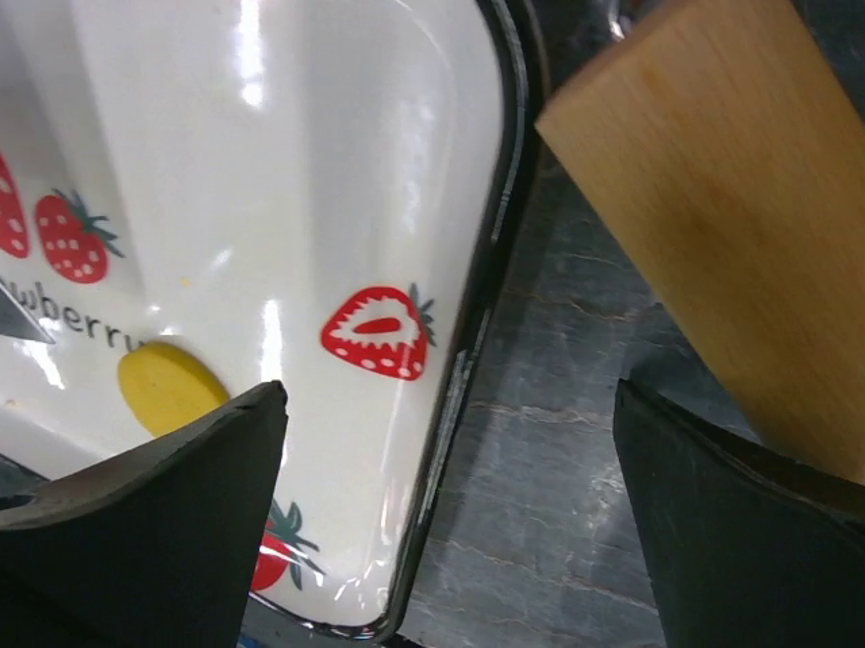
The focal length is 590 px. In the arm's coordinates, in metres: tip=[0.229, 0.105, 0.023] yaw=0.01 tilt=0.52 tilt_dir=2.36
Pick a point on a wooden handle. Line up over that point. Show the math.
Wooden handle: at (706, 134)
Going straight down, the gripper lands at: (471, 361)
Offset right in the picture ≈ 0.048 m
Offset up in the picture ≈ 0.073 m
Picture right, in the arm's axes = (cos(yaw), sin(yaw)) = (cos(0.01), sin(0.01)) = (1.000, 0.010)
Picture up, in the arm's axes = (-sin(yaw), cos(yaw)) = (-0.010, 1.000)
Move = offset right · picture right + offset up · picture up = 0.048 · (1.000, 0.010) + 0.073 · (-0.010, 1.000) = (0.047, 0.073) m
Target = tip + move = (0.229, 0.105) + (0.047, 0.073) = (0.276, 0.178) m
Length of the move = √(0.047² + 0.073²) = 0.087 m
Lined up to begin with (within 0.02 m)? 0.087 ≥ 0.02, so no
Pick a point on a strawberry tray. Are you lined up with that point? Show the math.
Strawberry tray: at (227, 172)
Going straight down, the gripper lands at: (471, 361)
Offset right in the picture ≈ -0.072 m
Offset up in the picture ≈ 0.046 m
Picture right, in the arm's axes = (cos(yaw), sin(yaw)) = (cos(0.01), sin(0.01)) = (1.000, 0.010)
Picture up, in the arm's axes = (-sin(yaw), cos(yaw)) = (-0.010, 1.000)
Move = offset right · picture right + offset up · picture up = -0.072 · (1.000, 0.010) + 0.046 · (-0.010, 1.000) = (-0.072, 0.045) m
Target = tip + move = (0.229, 0.105) + (-0.072, 0.045) = (0.157, 0.150) m
Length of the move = √((-0.072)² + 0.045²) = 0.085 m
Lined up (within 0.02 m)? 0.085 ≥ 0.02, so no
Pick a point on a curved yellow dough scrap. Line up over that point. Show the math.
Curved yellow dough scrap: at (172, 390)
Going straight down, the gripper lands at: (471, 361)
Offset right in the picture ≈ -0.115 m
Offset up in the picture ≈ -0.038 m
Picture right, in the arm's axes = (cos(yaw), sin(yaw)) = (cos(0.01), sin(0.01)) = (1.000, 0.010)
Picture up, in the arm's axes = (-sin(yaw), cos(yaw)) = (-0.010, 1.000)
Move = offset right · picture right + offset up · picture up = -0.115 · (1.000, 0.010) + (-0.038) · (-0.010, 1.000) = (-0.115, -0.039) m
Target = tip + move = (0.229, 0.105) + (-0.115, -0.039) = (0.114, 0.066) m
Length of the move = √((-0.115)² + (-0.039)²) = 0.121 m
Lined up to begin with (within 0.02 m)? 0.121 ≥ 0.02, so no
